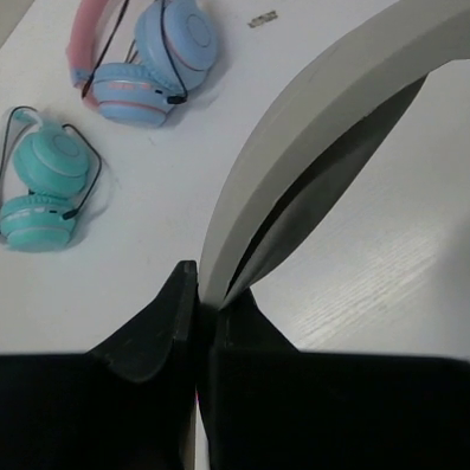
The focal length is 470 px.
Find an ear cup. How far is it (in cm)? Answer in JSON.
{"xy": [33, 225], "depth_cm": 51.4}
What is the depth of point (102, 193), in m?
0.55
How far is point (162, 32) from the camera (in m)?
0.43
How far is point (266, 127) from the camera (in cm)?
9.9
